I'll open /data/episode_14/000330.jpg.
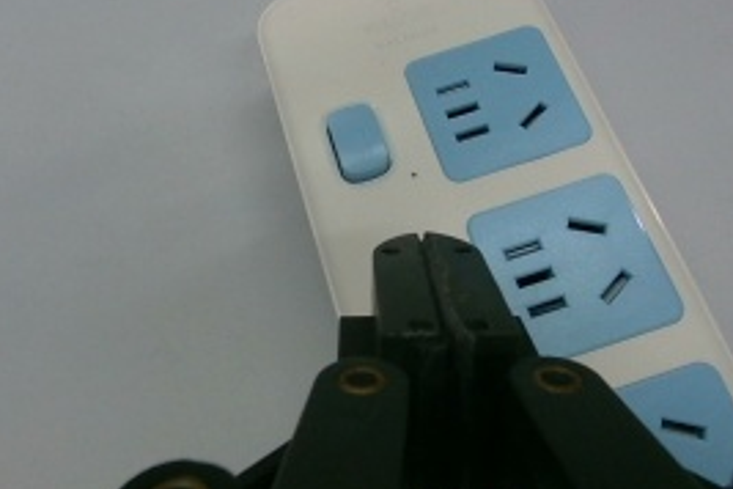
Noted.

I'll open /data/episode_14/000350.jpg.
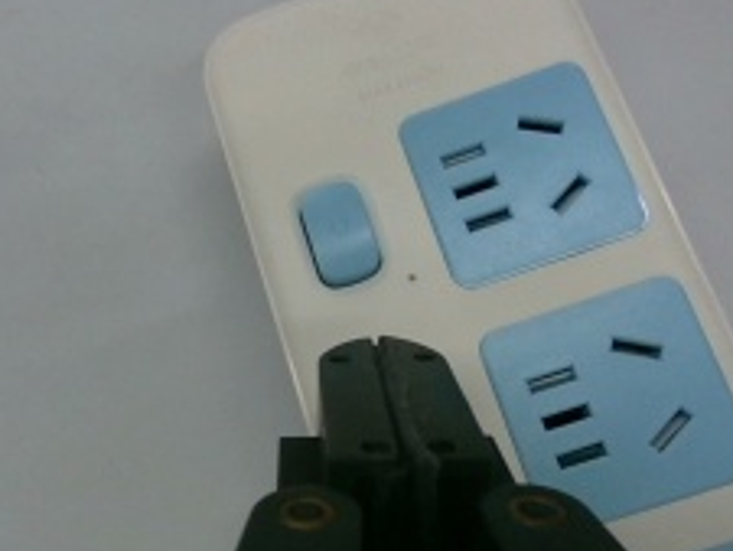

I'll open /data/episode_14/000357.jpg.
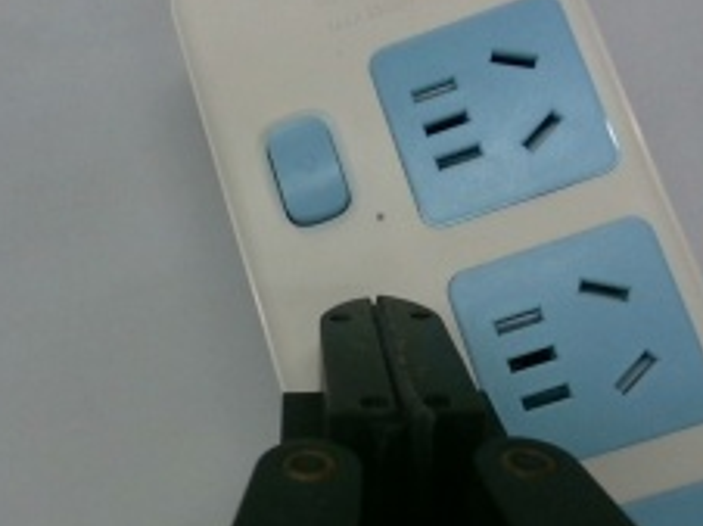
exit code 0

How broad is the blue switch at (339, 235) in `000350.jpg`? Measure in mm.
Around 11mm
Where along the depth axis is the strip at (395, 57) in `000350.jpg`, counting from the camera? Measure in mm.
Around 131mm
